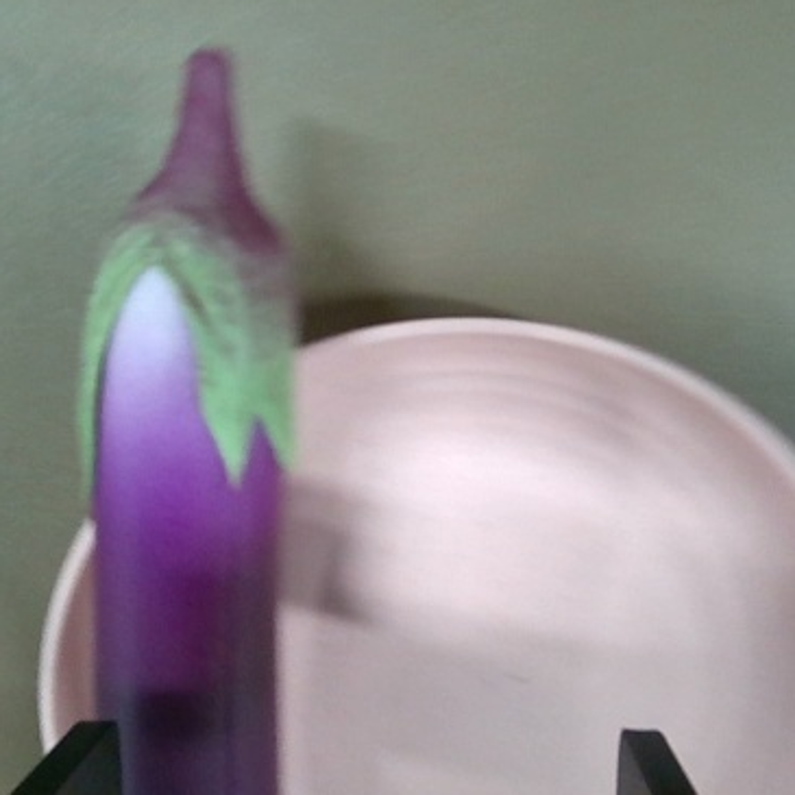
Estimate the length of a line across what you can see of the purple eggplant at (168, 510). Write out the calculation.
Physical size ~ 3.1 cm
Edges: (91, 510), (276, 511)
Apparent size = sqrt((276 - 91)**2 + (511 - 510)**2) = 185 px
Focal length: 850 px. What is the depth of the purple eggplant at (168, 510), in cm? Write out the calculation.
Depth = focal length * physical size / apparent size = 850 * 3.1 / 185 = 14.2 cm
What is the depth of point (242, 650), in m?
0.150
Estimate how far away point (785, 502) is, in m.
0.191
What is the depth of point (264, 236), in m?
0.143
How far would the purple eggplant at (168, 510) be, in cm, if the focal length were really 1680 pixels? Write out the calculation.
Depth = focal length * physical size / apparent size = 1680 * 3.1 / 185 = 28.2 cm
